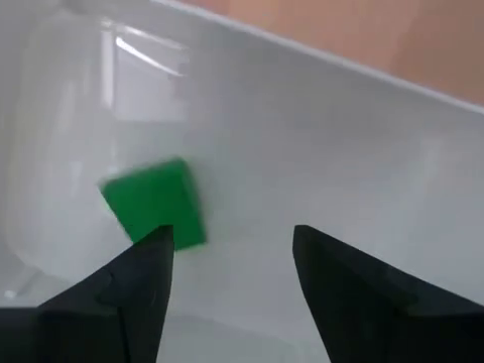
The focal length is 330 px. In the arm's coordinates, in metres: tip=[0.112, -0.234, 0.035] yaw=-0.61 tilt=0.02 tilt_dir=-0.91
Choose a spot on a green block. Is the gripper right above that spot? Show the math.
Green block: pixel (155, 202)
Going straight down, the gripper lands at: (220, 193)
Gap right in the image ≈ -0.028 m
Gap up in the image ≈ 0.004 m
Image right, in the arm's axes = (cos(yaw), sin(yaw)) = (cos(-0.61), sin(-0.61)) = (0.820, -0.573)
Image up, in the arm's axes = (-sin(yaw), cos(yaw)) = (0.573, 0.820)
Move = gap right × image right + gap up × image up = -0.028 × (0.820, -0.573) + 0.004 × (0.573, 0.820) = (-0.021, 0.019) m
New position = tip + move = (0.112, -0.234) + (-0.021, 0.019) = (0.091, -0.215) m
Distance to move = √((-0.021)² + 0.019²) = 0.028 m
Lined up (within 0.02 m)? 0.028 ≥ 0.02, so no
